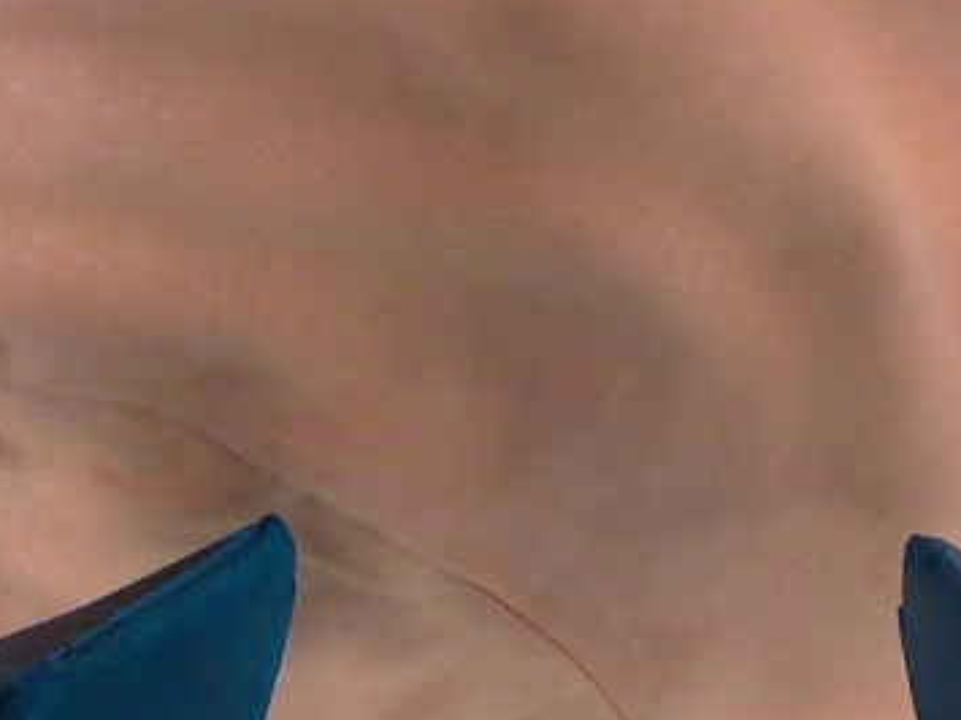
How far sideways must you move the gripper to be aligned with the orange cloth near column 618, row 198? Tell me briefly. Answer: Estimate: 0.3 centimeters to the right.
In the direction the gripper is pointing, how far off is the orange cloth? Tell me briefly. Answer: It's 3.5 centimeters.
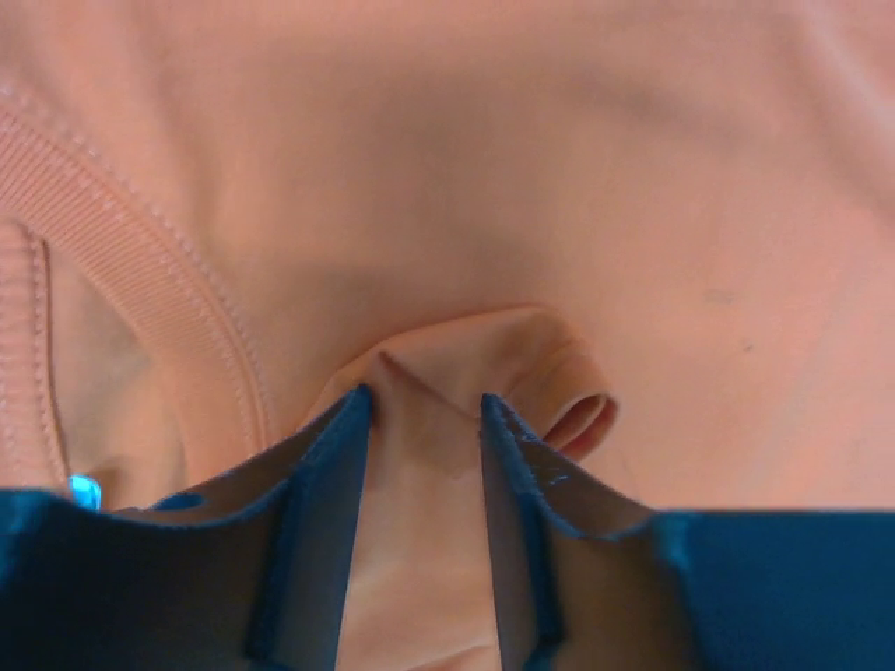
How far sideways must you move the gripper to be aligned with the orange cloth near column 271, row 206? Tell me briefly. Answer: Estimate: 3.7 centimeters to the left.
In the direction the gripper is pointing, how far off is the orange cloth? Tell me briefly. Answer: It's 2.9 centimeters.
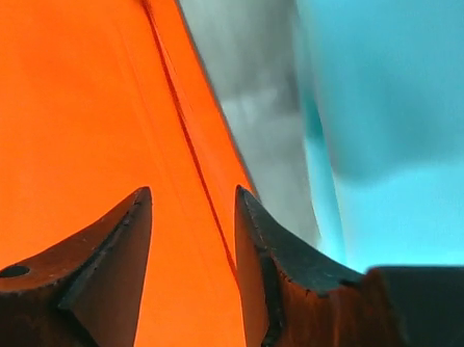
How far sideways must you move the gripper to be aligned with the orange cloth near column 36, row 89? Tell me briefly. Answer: Estimate: 7.2 centimeters to the left.
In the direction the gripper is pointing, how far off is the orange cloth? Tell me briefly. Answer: It's 5.7 centimeters.
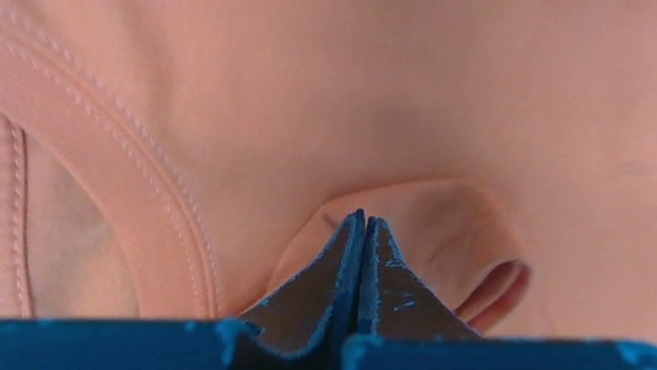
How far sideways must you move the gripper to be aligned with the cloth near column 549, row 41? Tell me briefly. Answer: Estimate: 5.5 centimeters to the right.
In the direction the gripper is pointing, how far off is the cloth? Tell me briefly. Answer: It's 5.8 centimeters.
